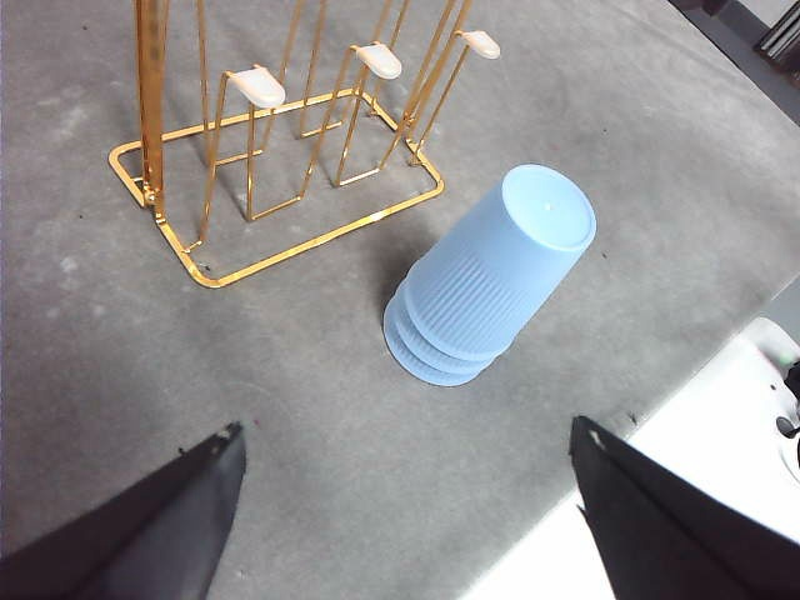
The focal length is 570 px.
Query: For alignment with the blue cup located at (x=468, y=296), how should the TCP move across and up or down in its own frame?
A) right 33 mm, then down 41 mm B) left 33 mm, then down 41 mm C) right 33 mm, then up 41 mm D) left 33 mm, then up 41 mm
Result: A) right 33 mm, then down 41 mm
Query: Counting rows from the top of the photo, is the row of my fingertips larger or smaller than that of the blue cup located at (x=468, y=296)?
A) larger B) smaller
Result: A) larger
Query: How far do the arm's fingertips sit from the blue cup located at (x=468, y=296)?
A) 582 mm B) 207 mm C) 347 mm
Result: B) 207 mm
